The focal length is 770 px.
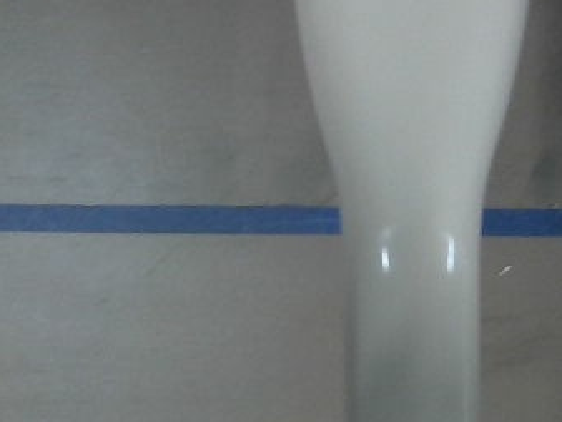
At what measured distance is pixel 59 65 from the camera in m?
0.251

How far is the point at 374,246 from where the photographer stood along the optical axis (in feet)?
0.427

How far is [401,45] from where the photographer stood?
0.126 metres

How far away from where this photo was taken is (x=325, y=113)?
0.139 m

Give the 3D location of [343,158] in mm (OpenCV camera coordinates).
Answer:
(11, -9, 136)

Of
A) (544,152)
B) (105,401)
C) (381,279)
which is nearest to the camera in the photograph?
(381,279)

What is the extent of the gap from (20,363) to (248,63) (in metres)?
0.142

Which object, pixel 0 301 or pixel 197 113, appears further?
pixel 0 301

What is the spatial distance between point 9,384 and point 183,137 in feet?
0.395

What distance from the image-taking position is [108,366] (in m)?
0.289

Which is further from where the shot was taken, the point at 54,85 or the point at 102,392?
the point at 102,392

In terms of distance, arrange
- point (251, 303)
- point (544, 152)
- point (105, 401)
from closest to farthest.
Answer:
point (544, 152), point (251, 303), point (105, 401)

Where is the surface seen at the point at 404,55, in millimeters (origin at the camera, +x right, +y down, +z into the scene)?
(21, -26, 126)

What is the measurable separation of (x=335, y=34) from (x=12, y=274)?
18.8 cm

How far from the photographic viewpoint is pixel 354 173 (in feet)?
0.438

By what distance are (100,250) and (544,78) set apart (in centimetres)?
15.9

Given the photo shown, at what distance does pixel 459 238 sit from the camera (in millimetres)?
129

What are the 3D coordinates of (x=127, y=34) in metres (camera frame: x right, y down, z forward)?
(-0.047, -0.055, 0.245)

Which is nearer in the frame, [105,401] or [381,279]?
[381,279]

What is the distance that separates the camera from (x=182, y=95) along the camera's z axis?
250 millimetres

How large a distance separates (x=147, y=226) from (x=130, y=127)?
0.035m

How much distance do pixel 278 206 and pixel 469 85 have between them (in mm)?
138

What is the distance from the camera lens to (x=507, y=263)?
10.21 inches
